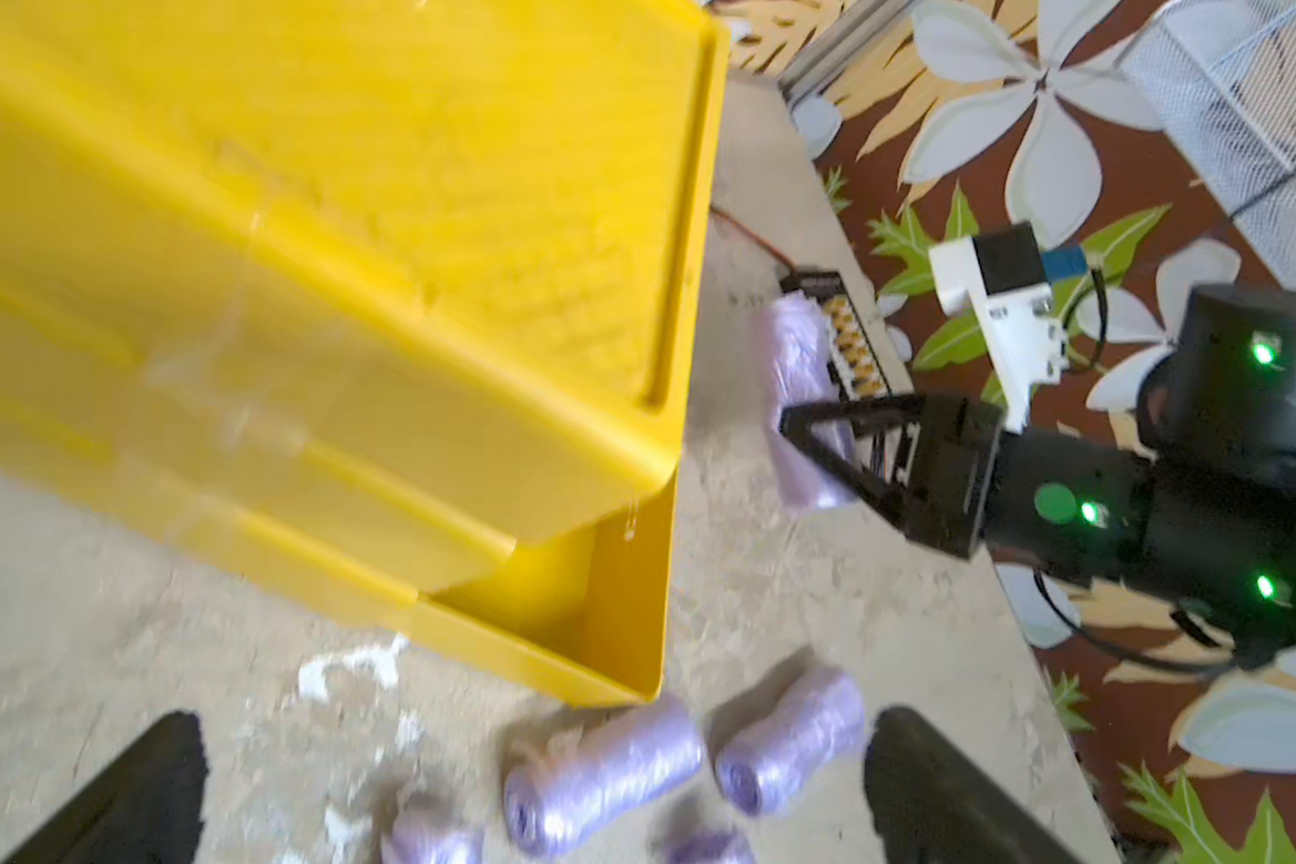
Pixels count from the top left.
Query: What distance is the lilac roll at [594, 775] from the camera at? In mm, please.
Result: 339 millimeters
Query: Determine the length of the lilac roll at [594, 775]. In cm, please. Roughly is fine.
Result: 10 centimeters
